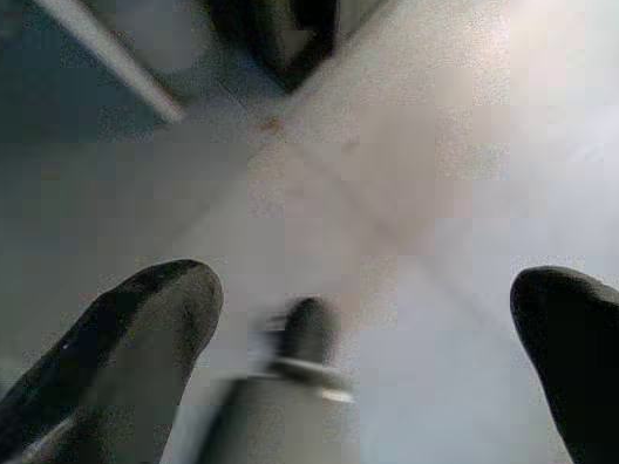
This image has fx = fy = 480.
Please tell me the depth of the point at x=379, y=9 as seen from the camera. Approximately 0.617 m.
what is distance of the point at x=433, y=130 to the camera It's roughly 0.613 m from the lens.
is the point at x=116, y=377 behind the point at x=420, y=340 depth-wise
True or false? false
In this picture, how far from the camera is the point at x=451, y=62? About 0.616 m.
Can you tell how far the point at x=399, y=352 is from the camera? Maybe 0.594 m.
Find the depth of the point at x=515, y=45. Its depth is about 0.610 m.
what is distance between the point at x=451, y=62 and the point at x=515, y=45 Around 0.085 m, point to point.
how far the point at x=420, y=340 from the point at x=433, y=130 Approximately 0.271 m.
